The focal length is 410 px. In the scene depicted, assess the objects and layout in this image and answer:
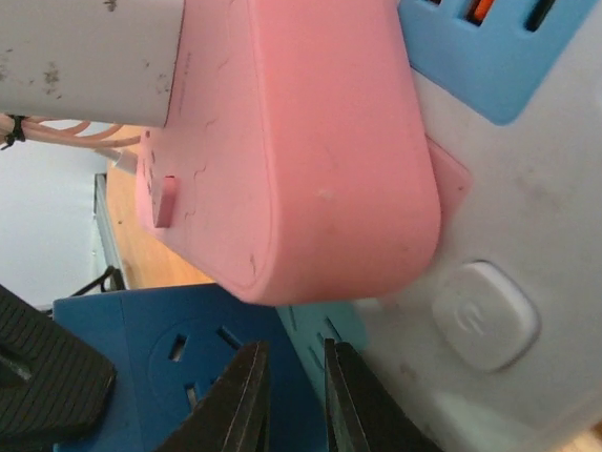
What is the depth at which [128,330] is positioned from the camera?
0.351ft

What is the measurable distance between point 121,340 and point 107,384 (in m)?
0.02

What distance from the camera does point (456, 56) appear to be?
67 mm

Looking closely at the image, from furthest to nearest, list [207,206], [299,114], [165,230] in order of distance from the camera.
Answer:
[165,230], [207,206], [299,114]

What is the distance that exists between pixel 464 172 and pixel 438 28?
2.5 cm

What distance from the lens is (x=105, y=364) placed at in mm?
90

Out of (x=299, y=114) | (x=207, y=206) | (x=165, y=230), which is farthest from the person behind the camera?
(x=165, y=230)

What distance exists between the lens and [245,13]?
0.07 meters

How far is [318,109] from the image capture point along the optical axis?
0.06 meters

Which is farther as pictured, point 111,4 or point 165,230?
point 165,230

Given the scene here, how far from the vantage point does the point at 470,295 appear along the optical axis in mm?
68

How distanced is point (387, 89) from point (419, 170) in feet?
0.05

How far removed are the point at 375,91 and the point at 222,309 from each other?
8.0cm

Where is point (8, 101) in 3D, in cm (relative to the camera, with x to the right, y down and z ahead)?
(-6.9, -2.9, 9.5)

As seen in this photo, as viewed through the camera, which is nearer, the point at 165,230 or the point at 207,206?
the point at 207,206

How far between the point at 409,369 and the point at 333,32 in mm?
63

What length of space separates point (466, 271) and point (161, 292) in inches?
3.39

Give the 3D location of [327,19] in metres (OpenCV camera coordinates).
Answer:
(0.004, -0.034, 0.067)

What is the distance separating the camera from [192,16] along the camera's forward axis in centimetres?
8.9

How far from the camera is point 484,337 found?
6.6 centimetres

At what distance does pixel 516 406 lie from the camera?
6.3 centimetres

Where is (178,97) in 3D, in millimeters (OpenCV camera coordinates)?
(-31, -32, 102)

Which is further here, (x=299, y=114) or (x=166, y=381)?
(x=166, y=381)
